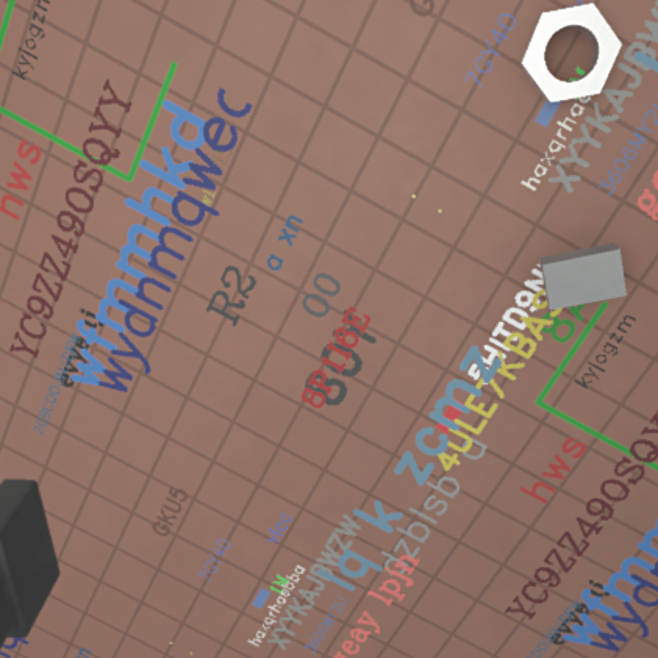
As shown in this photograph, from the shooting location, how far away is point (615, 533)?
1.410ft

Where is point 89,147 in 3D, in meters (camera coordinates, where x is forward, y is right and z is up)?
(0.416, -0.130, 0.098)

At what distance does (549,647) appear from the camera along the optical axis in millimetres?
462

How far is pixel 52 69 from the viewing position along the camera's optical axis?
1.333 ft

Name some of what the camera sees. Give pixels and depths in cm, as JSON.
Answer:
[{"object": "nut", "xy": [597, 41], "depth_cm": 33.7}, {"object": "block", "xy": [583, 275], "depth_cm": 37.1}]

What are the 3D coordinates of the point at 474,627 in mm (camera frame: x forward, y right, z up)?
(467, 93, -192)

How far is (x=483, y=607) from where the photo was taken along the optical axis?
0.461 metres

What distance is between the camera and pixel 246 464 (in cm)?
45.9

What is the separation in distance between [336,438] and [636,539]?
0.189 metres

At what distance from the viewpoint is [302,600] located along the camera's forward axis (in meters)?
0.483

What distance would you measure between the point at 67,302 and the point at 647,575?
38.4 centimetres

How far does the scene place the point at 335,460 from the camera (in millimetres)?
447

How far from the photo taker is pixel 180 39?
39.0 cm
